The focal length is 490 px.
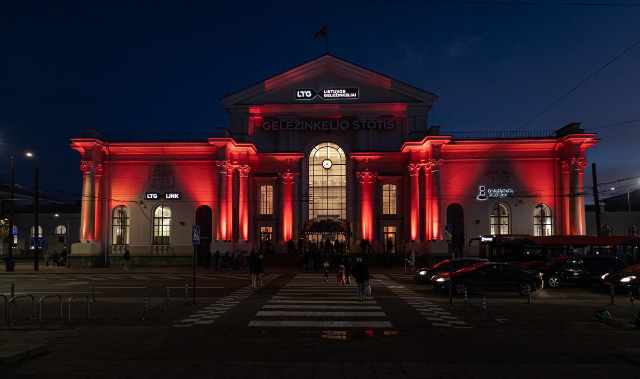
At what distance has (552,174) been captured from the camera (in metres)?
46.1

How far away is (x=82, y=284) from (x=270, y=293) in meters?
12.1

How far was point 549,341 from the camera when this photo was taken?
11.7 m

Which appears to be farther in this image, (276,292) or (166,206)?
(166,206)

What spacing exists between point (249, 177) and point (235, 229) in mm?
5373

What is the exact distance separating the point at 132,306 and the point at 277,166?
31.6 metres

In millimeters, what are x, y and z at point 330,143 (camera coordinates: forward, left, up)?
(49125, -1100, 4615)

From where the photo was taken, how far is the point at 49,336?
481 inches

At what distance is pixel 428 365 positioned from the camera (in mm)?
9250

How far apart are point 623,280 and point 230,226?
103ft

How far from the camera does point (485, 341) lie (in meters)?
11.6

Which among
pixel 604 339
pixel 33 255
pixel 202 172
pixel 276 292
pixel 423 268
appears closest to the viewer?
pixel 604 339

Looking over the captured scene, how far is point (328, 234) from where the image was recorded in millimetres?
45812

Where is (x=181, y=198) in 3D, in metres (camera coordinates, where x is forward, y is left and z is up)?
(46.91, 13.35, -0.82)

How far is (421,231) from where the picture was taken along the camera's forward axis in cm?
4647

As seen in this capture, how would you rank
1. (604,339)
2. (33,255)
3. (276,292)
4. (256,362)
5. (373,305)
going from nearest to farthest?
(256,362), (604,339), (373,305), (276,292), (33,255)

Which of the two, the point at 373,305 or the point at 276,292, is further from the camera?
the point at 276,292

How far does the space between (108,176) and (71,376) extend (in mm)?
41815

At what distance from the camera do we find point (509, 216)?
1820 inches

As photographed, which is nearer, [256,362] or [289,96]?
[256,362]

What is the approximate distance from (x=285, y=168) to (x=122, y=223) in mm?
16570

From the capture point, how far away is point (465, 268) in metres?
23.2

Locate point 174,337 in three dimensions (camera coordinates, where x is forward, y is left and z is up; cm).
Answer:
(1215, 362, -368)
